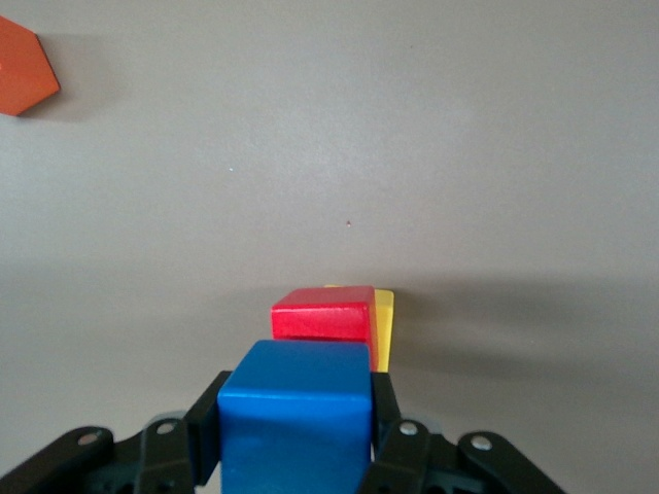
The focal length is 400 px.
### What is the depth value of pixel (562, 289) in inches? Answer in JSON.
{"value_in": 10.4}

### What's the 3D distance pixel (584, 238) to pixel (562, 289) in inches? Answer in JSON.
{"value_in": 1.4}

### depth from camera for pixel (164, 74)
Use inches. Answer in JSON.
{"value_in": 11.7}

### How far from the camera would you say pixel (399, 378) is in inches? Answer in JSON.
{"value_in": 11.3}

### Quick one: depth of pixel (457, 377) in inches? Answer in JSON.
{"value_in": 11.1}

### How far back from the lens is pixel (584, 238) in inches? Answer in JSON.
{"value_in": 10.2}

